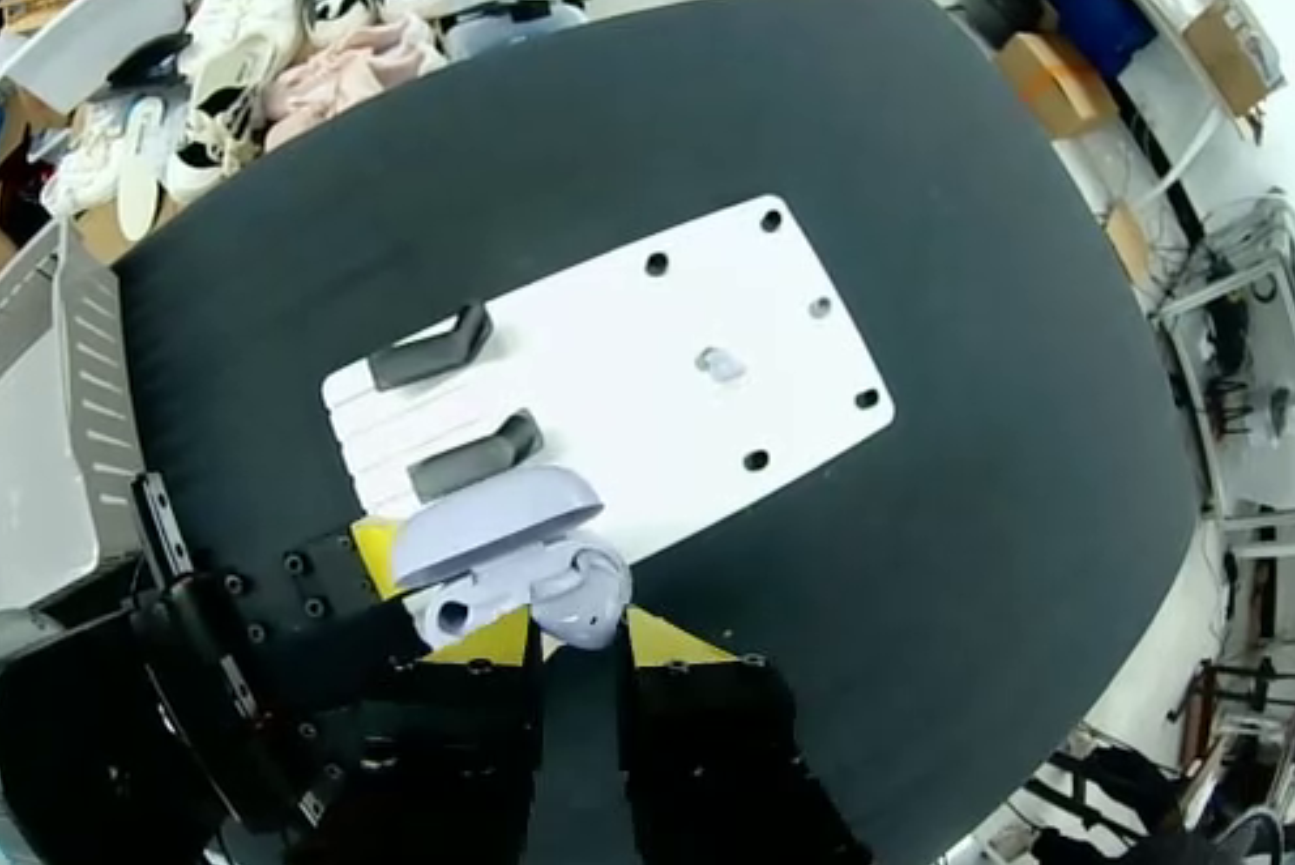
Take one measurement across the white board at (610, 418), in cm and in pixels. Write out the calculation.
Actual span ~ 15.8 cm
Endpoints: (548, 278), (668, 545)
Apparent span = sqrt((668 - 548)**2 + (545 - 278)**2) = 293 px
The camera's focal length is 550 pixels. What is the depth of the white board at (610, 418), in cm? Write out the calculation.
Distance from the camera = focal length * actual span / apparent span = 550 * 15.8 / 293 = 29.7 cm
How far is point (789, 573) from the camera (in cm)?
28.3
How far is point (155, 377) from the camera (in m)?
0.295
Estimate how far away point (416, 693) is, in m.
0.082
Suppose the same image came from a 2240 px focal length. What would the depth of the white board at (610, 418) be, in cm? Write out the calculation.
Distance from the camera = focal length * actual span / apparent span = 2240 * 15.8 / 293 = 120.8 cm
